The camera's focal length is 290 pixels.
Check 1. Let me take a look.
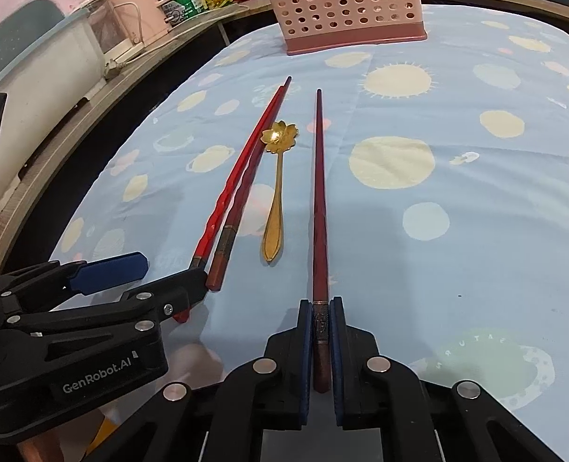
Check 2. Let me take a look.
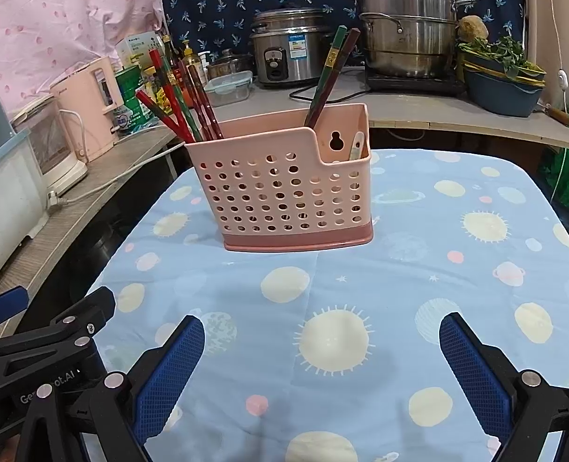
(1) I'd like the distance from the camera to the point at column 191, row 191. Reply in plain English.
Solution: Relative to the camera, the point at column 191, row 191 sits at a depth of 51.0 cm.
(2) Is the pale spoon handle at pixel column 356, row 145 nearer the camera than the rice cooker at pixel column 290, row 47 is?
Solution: yep
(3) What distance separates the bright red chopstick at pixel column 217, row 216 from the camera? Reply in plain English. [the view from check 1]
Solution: Relative to the camera, the bright red chopstick at pixel column 217, row 216 sits at a depth of 18.7 cm.
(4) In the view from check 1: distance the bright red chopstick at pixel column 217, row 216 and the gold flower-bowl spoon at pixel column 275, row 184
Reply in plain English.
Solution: As the crow flies, the bright red chopstick at pixel column 217, row 216 to the gold flower-bowl spoon at pixel column 275, row 184 is 4.4 cm.
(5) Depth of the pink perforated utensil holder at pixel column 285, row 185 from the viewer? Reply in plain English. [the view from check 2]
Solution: Looking through the camera, the pink perforated utensil holder at pixel column 285, row 185 is about 28.8 cm away.
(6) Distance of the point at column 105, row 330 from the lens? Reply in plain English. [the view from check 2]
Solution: The z-distance from the camera to the point at column 105, row 330 is 29.8 cm.
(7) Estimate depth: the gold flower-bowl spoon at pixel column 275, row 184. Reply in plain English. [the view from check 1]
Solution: In camera coordinates, the gold flower-bowl spoon at pixel column 275, row 184 has a depth of 18.9 cm.
